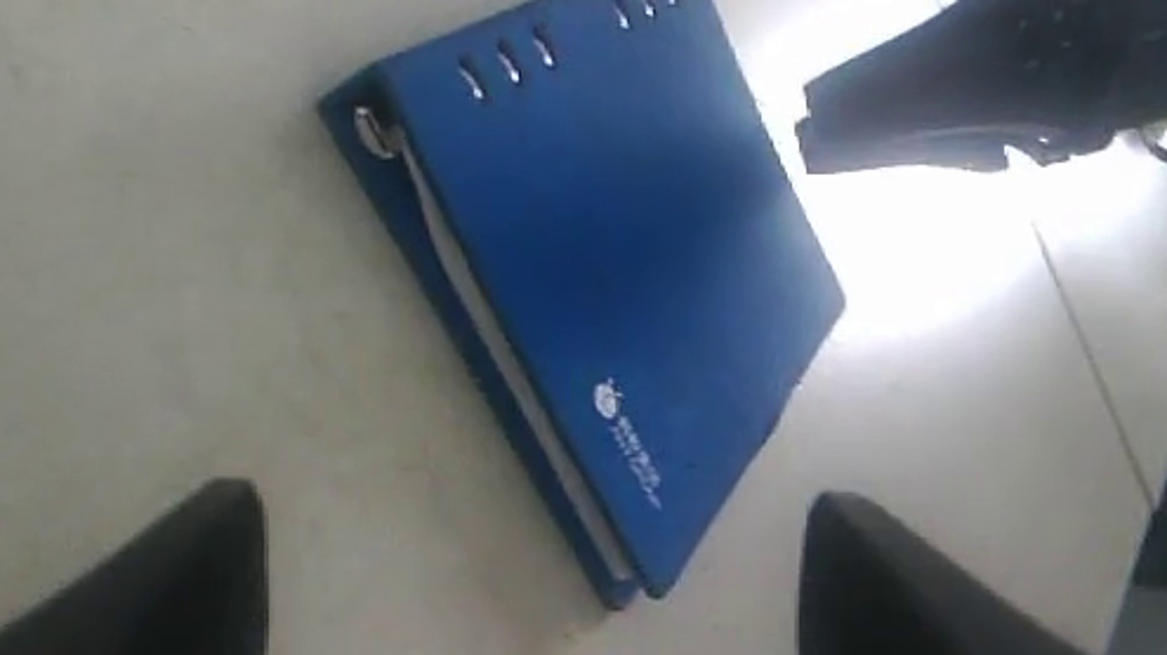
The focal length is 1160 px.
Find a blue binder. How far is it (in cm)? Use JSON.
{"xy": [566, 163], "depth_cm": 30.9}
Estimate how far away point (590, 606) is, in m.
0.294
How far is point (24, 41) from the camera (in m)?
0.228
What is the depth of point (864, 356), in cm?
46.5
